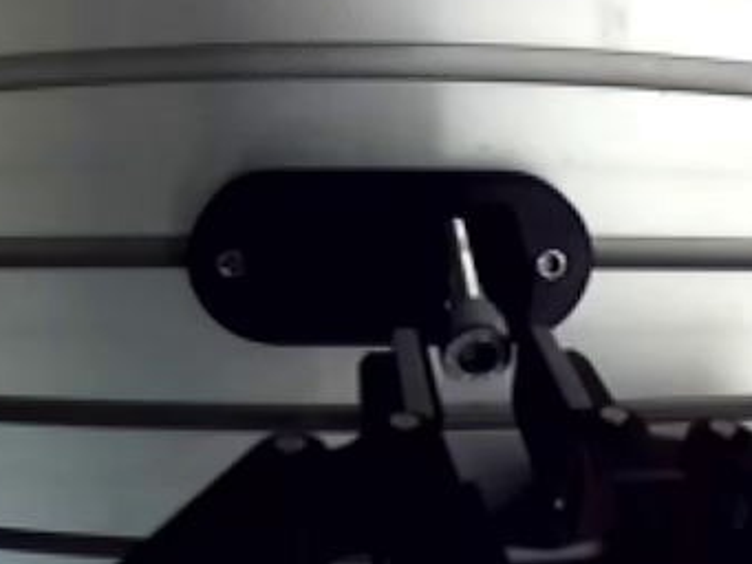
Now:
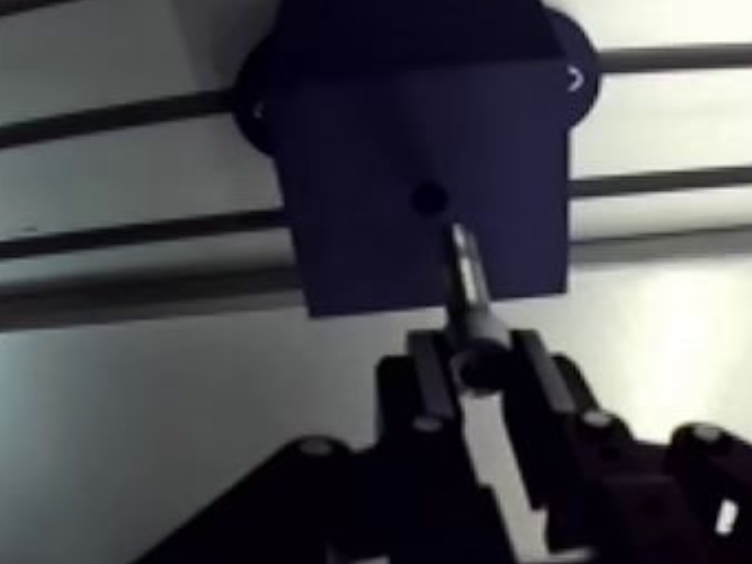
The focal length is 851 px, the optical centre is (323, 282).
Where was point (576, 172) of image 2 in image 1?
out of view
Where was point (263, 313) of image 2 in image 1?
out of view
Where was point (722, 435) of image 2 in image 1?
on the gripper
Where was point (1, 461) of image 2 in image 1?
out of view
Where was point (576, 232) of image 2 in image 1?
out of view
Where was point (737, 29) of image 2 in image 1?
out of view
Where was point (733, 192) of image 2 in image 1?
out of view
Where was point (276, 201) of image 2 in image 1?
out of view
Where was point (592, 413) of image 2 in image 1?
on the gripper
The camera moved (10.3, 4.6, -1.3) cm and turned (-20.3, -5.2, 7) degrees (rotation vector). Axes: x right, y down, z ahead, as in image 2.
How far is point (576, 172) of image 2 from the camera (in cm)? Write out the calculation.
Match in image 1: out of view, so can't triangulate
Depth by eye ≈ 29.0 cm
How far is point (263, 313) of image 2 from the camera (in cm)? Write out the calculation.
Match in image 1: out of view, so can't triangulate
Depth by eye ≈ 32.7 cm
